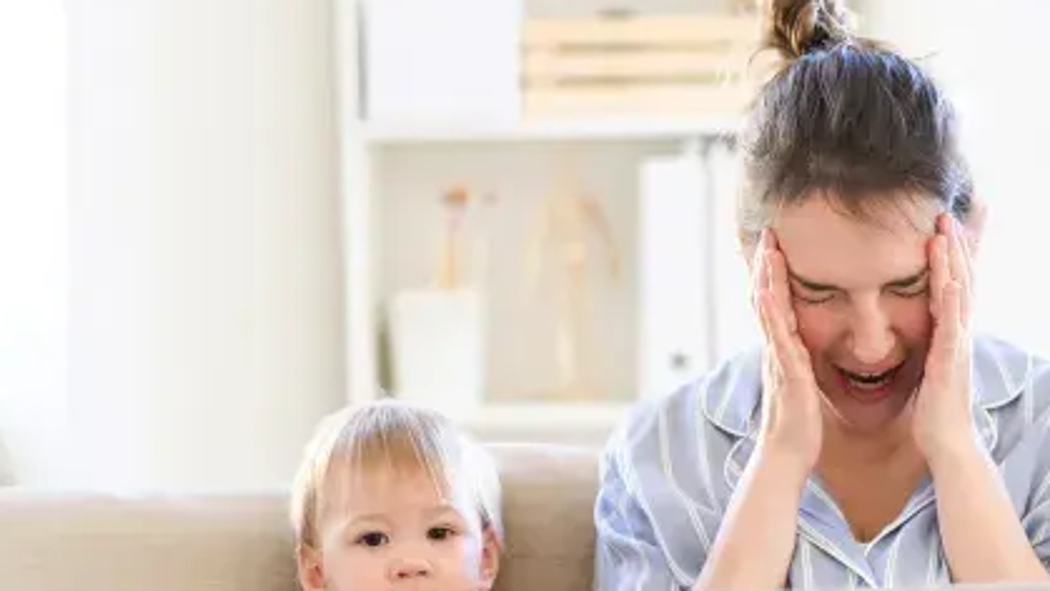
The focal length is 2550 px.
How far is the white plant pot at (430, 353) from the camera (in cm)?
380.1
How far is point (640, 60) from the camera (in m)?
3.770
